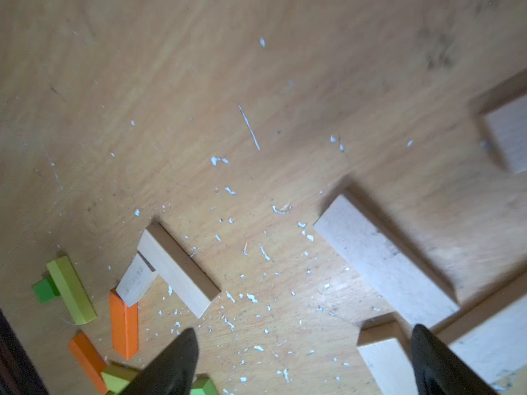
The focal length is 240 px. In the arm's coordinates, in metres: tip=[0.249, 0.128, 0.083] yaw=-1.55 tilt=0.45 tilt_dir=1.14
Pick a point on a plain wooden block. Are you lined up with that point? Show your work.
Plain wooden block: at (390, 268)
Going straight down, the gripper lands at: (344, 252)
Error right in the picture ≈ 0.029 m
Error up in the picture ≈ 0.002 m
Picture right, in the arm's axes = (cos(yaw), sin(yaw)) = (cos(-1.55), sin(-1.55)) = (0.021, -1.000)
Picture up, in the arm's axes = (-sin(yaw), cos(yaw)) = (1.000, 0.021)
Move = error right × picture right + error up × picture up = 0.029 × (0.021, -1.000) + 0.002 × (1.000, 0.021) = (0.003, -0.029) m
New position = tip + move = (0.249, 0.128) + (0.003, -0.029) = (0.252, 0.099) m
Distance to move = √(0.003² + (-0.029)²) = 0.029 m
Lined up (within 0.02 m)? 0.029 ≥ 0.02, so no
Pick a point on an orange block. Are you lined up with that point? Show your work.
Orange block: at (124, 315)
Going straight down, the gripper lands at: (344, 252)
Error right in the picture ≈ -0.245 m
Error up in the picture ≈ -0.118 m
Picture right, in the arm's axes = (cos(yaw), sin(yaw)) = (cos(-1.55), sin(-1.55)) = (0.021, -1.000)
Picture up, in the arm's axes = (-sin(yaw), cos(yaw)) = (1.000, 0.021)
Move = error right × picture right + error up × picture up = -0.245 × (0.021, -1.000) + (-0.118) × (1.000, 0.021) = (-0.123, 0.243) m
New position = tip + move = (0.249, 0.128) + (-0.123, 0.243) = (0.126, 0.371) m
Distance to move = √((-0.123)² + 0.243²) = 0.272 m
Lined up (within 0.02 m)? 0.272 ≥ 0.02, so no
